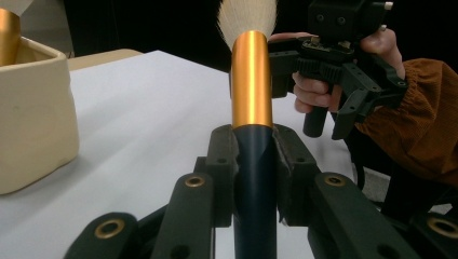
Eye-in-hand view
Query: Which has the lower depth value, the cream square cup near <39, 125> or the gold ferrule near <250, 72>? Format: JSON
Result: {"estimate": "gold ferrule"}
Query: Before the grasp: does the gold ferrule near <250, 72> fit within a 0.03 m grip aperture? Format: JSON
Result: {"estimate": true}
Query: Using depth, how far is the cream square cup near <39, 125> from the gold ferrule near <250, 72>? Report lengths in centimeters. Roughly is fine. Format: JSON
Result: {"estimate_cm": 19}
